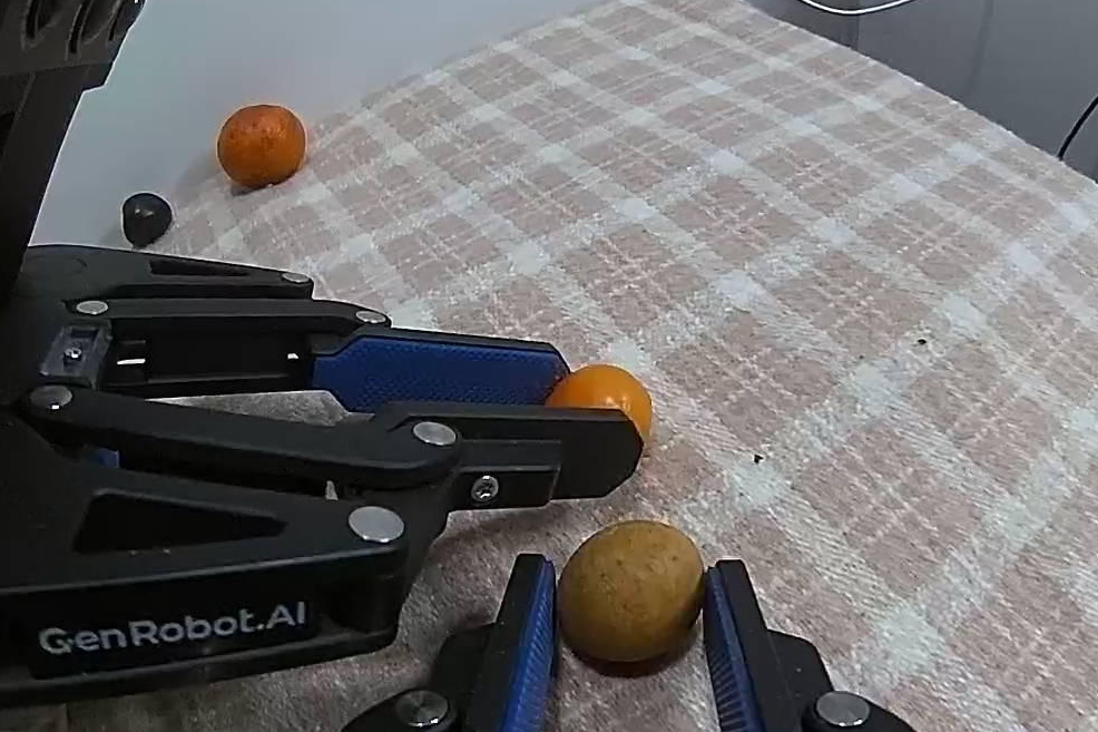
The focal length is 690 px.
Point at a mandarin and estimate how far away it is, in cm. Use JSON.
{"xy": [263, 145], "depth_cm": 23.7}
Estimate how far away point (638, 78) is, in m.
0.267
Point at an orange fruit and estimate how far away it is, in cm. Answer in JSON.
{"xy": [617, 393], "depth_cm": 14.7}
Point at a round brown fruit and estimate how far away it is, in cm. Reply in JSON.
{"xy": [630, 594], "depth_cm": 11.2}
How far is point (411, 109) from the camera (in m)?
0.275
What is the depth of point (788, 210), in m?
0.205
